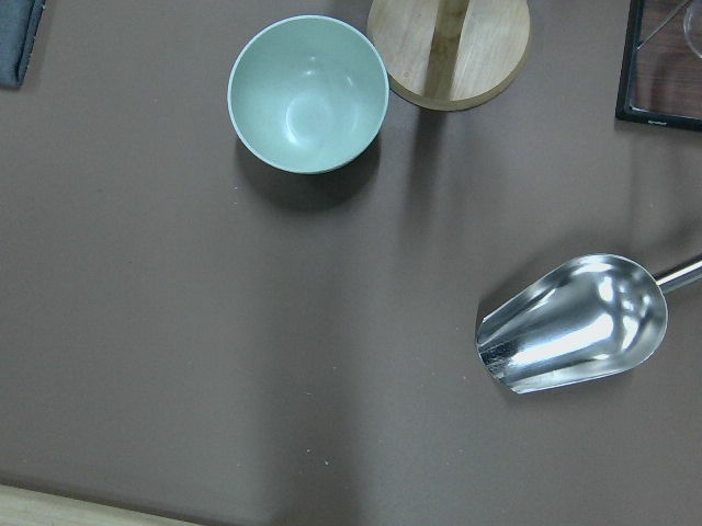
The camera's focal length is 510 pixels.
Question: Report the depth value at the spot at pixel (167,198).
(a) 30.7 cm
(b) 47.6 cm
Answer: b

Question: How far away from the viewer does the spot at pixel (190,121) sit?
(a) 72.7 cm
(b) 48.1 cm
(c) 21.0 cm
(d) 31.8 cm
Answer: b

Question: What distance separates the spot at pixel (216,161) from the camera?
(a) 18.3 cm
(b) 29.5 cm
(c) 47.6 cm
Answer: c

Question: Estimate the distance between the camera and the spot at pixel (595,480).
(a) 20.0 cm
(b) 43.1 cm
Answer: b

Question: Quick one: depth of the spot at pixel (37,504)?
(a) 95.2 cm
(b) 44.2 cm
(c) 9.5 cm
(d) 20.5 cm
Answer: b

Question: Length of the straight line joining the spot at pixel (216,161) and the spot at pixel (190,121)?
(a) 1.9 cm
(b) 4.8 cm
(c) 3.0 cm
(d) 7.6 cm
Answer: b

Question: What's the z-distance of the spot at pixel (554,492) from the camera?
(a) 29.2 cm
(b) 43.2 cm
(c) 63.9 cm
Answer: b

